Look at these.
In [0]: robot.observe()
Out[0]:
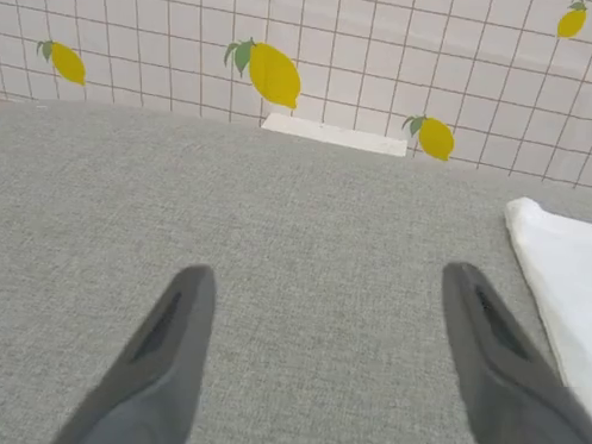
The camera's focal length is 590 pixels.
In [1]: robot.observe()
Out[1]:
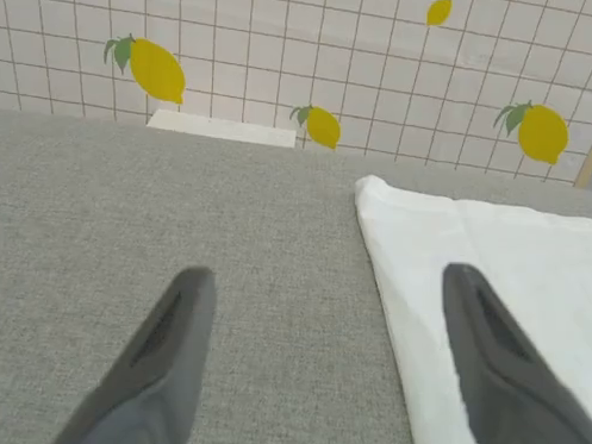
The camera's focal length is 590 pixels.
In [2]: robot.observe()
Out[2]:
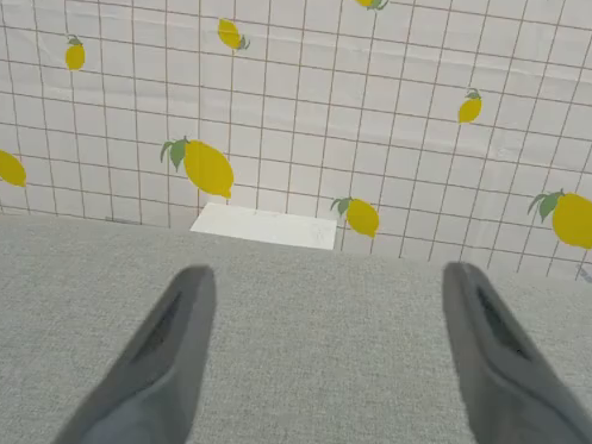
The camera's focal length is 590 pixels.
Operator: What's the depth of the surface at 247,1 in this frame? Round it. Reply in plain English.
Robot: The estimated depth of the surface at 247,1 from the camera is 84 centimeters.
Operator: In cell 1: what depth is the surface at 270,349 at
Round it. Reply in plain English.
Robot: In camera coordinates, the surface at 270,349 has a depth of 24 centimeters.
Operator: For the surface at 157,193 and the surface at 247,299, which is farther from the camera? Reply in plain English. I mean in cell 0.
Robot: Checking the surface at 157,193 against the surface at 247,299, the farther from the camera turns out to be the surface at 157,193.
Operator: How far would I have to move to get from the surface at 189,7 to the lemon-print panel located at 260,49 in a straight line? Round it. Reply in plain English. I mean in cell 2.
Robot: Between the surface at 189,7 and the lemon-print panel located at 260,49, the distance is 12 centimeters.
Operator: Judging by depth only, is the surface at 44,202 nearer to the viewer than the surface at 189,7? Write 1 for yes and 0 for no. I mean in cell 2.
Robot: 0
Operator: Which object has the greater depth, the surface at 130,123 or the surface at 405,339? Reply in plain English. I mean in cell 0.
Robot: Measured from the camera, the farther of the surface at 130,123 and the surface at 405,339 is the surface at 130,123.
